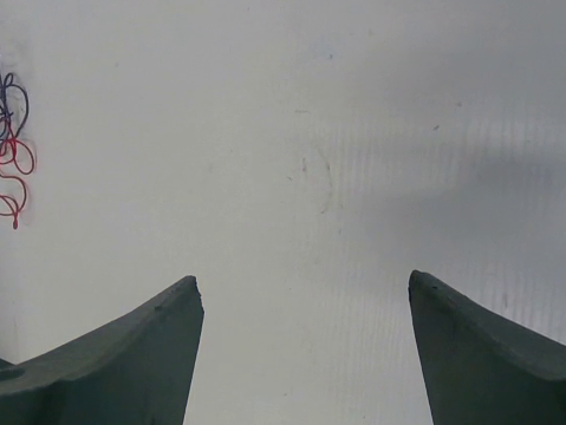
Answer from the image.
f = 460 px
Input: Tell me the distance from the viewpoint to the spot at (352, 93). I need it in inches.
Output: Roughly 10.7 inches.
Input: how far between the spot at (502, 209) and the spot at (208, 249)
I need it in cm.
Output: Looks like 20.5 centimeters.
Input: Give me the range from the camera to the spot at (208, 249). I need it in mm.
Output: Close to 346 millimeters.
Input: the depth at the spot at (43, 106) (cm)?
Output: It's roughly 42.6 centimeters from the lens.
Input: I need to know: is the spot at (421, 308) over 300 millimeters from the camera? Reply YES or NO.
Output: NO
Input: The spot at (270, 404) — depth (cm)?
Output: Approximately 33.5 centimeters.
